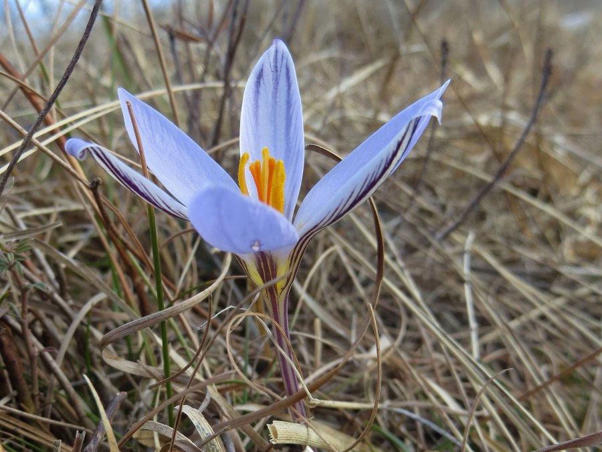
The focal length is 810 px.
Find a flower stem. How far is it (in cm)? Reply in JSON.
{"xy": [285, 351], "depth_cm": 13.7}
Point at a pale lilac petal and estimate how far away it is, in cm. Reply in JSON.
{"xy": [275, 120], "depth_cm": 14.1}
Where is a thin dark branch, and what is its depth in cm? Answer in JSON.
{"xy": [512, 153], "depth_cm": 22.6}
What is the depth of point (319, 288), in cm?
20.8
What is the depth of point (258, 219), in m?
0.108
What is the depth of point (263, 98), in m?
0.141
